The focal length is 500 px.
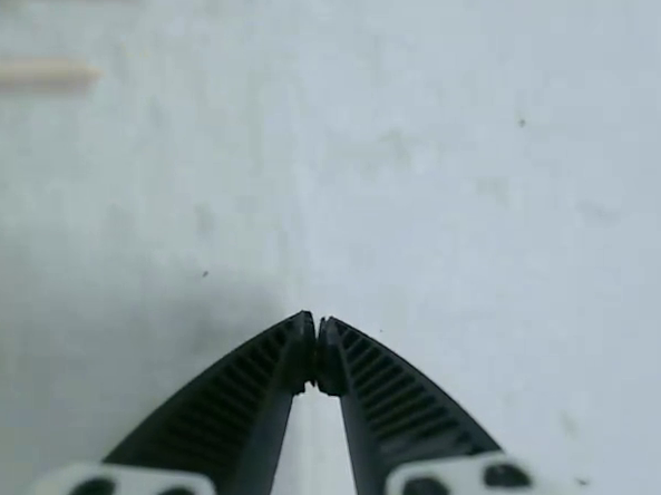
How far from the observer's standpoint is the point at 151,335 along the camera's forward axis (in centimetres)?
16.0

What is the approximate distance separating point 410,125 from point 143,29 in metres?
0.096

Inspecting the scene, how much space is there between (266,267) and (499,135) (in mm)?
106

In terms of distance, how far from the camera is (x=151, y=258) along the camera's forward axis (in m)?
0.160

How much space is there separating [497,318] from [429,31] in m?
0.112

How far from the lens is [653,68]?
224 millimetres

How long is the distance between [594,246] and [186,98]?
171 mm

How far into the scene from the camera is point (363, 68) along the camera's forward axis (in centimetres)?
18.3

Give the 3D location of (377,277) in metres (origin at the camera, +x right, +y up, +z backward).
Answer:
(0.017, -0.011, -0.183)

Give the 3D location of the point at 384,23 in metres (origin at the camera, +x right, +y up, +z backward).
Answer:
(0.019, 0.081, -0.184)

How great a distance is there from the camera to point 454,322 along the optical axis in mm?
192

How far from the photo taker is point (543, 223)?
0.205 m

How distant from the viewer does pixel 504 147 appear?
200 millimetres

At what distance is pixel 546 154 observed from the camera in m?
0.206

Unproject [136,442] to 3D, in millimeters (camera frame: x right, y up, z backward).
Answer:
(-33, -34, -88)

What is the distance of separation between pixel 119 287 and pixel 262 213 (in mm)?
50

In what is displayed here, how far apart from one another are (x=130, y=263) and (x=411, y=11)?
0.437ft

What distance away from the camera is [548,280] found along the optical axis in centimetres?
20.5
